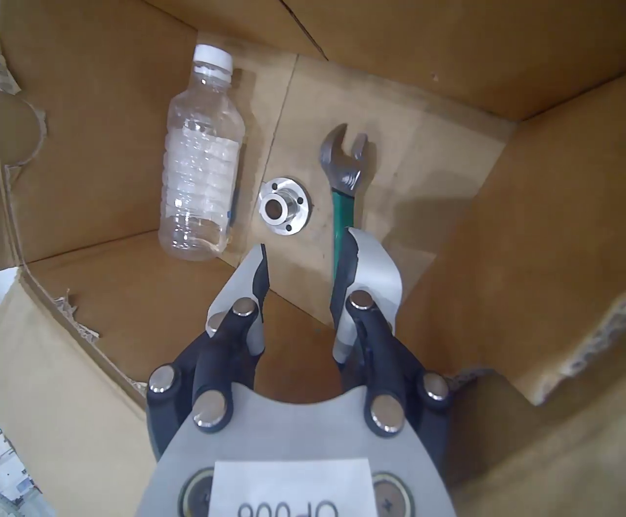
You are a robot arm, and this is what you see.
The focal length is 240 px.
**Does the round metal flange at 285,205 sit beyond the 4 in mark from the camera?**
Yes

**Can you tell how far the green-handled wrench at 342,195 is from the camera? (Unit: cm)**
Looks like 17.9 cm.

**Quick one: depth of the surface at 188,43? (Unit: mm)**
The camera is 203 mm from the surface at 188,43.

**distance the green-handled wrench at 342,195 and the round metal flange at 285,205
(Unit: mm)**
roughly 56 mm

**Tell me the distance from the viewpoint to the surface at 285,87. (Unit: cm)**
Maybe 19.6 cm.

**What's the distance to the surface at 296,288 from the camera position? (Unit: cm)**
Depth: 25.2 cm.

